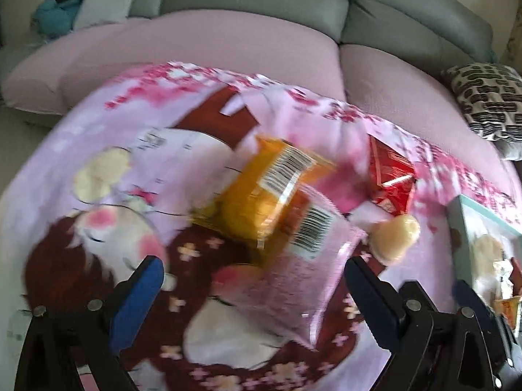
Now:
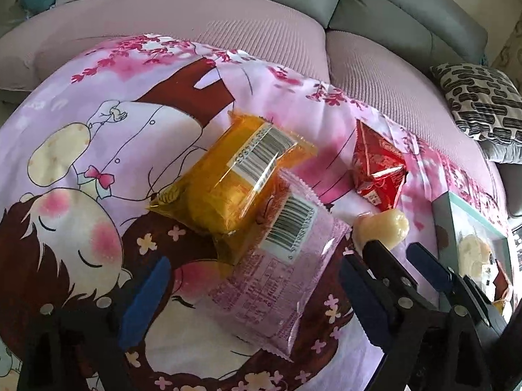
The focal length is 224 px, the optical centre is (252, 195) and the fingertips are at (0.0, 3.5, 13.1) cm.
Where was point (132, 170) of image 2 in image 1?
[172, 189]
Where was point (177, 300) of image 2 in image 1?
[215, 299]
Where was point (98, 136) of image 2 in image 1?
[139, 159]
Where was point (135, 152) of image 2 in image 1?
[174, 173]
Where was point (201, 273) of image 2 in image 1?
[237, 275]
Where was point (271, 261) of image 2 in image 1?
[296, 261]
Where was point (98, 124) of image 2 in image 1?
[137, 149]
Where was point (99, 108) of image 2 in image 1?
[137, 134]
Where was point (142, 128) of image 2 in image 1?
[178, 152]
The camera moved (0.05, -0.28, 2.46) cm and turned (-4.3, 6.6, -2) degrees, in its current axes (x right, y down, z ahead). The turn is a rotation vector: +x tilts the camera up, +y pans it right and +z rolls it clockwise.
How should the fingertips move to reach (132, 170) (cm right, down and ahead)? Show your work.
Same point in image 1: (172, 189)
Lens distortion: too large to triangulate
Depth by eye: about 14.0 cm
Right of the camera: about -8.4 cm
Down from the camera: about -1.7 cm
From the fingertips = (right, down, depth) - fingertips = (-8.4, -1.7, 14.0) - (0.0, 3.5, 13.1) = (-8.4, -5.2, 0.9) cm
If I closed now, would that point be between the fingertips? no
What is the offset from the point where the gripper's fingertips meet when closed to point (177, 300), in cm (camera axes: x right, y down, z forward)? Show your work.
Same point in image 1: (215, 299)
Lens distortion: too large to triangulate
Depth by eye: about 11.8 cm
Right of the camera: about -4.5 cm
Down from the camera: about 6.3 cm
From the fingertips = (right, down, depth) - fingertips = (-4.5, 6.3, 11.8) - (0.0, 3.5, 13.1) = (-4.5, 2.8, -1.3) cm
If I closed now, would that point be between the fingertips? no
